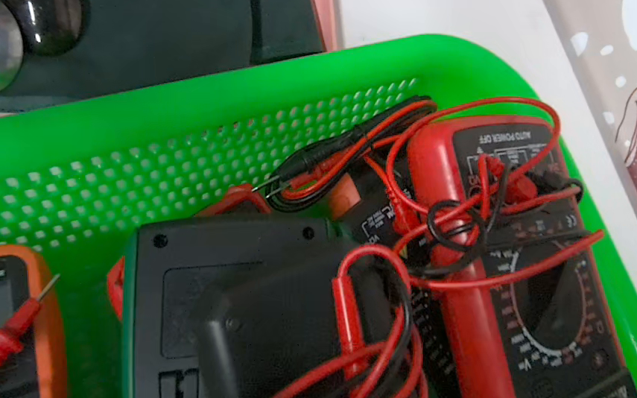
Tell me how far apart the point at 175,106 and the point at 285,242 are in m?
0.069

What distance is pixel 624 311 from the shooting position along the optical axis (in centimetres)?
25.9

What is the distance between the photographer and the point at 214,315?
0.162 meters

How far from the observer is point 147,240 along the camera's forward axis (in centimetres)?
20.7

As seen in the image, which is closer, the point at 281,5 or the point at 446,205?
the point at 446,205

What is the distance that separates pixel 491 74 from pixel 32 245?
23.9 centimetres

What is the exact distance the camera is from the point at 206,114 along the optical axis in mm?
214

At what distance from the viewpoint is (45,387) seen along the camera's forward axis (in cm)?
19.6

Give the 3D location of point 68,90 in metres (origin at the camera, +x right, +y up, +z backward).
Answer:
(-0.136, 0.057, -0.282)

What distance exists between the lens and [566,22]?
0.477 m

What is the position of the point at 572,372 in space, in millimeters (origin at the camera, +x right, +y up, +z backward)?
(110, -69, -217)

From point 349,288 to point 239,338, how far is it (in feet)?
0.122

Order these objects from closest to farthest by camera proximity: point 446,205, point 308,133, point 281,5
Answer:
1. point 446,205
2. point 308,133
3. point 281,5

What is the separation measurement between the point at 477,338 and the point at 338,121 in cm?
12.0

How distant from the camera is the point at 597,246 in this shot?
26.1 cm

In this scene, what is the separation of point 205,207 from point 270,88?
76mm

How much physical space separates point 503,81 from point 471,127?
7.0cm

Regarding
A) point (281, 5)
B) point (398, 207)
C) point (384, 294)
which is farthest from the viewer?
point (281, 5)

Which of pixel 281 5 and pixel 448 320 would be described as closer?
pixel 448 320

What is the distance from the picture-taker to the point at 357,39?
36.6 centimetres

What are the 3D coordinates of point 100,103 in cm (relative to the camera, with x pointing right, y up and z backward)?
(-8.4, 3.5, -19.8)

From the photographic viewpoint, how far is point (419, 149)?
0.721 ft
